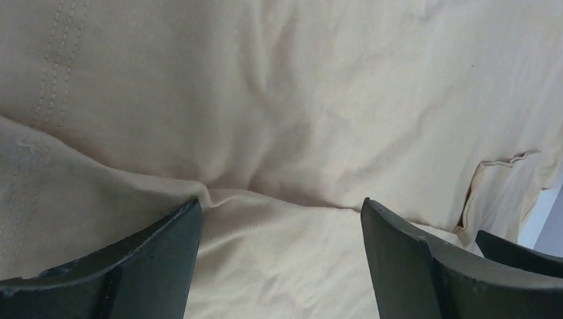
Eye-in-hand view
(1) Which is nearer to the camera, would you say: the surface at [336, 234] or the surface at [412, 314]?
Solution: the surface at [412, 314]
(2) Between the surface at [459, 23] and the surface at [110, 21], what's closest to the camera?
Solution: the surface at [110, 21]
(3) How far is the surface at [110, 21] to the surface at [459, 23]? A rough figure will do. Spell it out.
Solution: twenty-two centimetres
(4) In terms of distance to the camera, which is greater: the surface at [316, 245] or the surface at [428, 190]?
Solution: the surface at [428, 190]
(5) Please report the distance between the lens and the surface at [34, 172]. A rough figure will do. Spell it out.
Solution: eleven centimetres
(6) Could you work out the distance between the surface at [428, 190] and the surface at [34, 172]? A rough figure will do. Spell it out.
Solution: twenty-seven centimetres
(7) I'm wondering how far the surface at [412, 314] is from the surface at [316, 245]. A rough figure will do. Spell it out.
Solution: twelve centimetres
